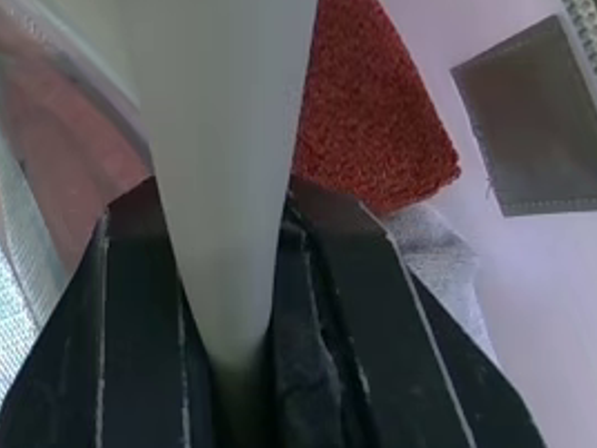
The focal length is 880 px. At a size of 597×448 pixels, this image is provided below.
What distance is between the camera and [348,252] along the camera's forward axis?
70 mm

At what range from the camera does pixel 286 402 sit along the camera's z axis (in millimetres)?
64

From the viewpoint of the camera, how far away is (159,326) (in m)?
0.064

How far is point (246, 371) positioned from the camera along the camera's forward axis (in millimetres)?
67

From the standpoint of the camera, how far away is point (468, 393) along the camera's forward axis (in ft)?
0.216

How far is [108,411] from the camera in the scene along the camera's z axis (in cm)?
6.0

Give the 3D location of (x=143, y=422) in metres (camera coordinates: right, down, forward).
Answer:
(-0.010, 0.013, 0.060)

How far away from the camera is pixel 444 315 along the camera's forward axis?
0.069 m

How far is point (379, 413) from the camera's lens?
62 millimetres

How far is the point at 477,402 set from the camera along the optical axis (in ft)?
0.216
